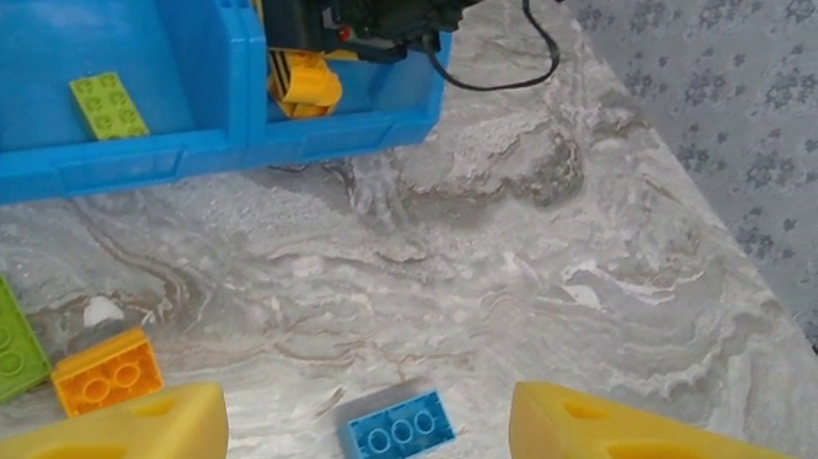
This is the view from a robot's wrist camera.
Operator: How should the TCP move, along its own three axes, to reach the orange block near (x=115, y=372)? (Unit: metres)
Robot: left 0.13 m, down 0.14 m, forward 0.16 m
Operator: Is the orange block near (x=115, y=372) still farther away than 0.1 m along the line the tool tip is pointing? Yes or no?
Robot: yes
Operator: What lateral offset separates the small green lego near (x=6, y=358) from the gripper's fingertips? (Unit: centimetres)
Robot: left 19 cm
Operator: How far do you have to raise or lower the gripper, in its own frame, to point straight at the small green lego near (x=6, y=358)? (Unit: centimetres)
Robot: down 13 cm
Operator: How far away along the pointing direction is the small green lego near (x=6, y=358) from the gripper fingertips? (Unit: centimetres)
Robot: 16 cm
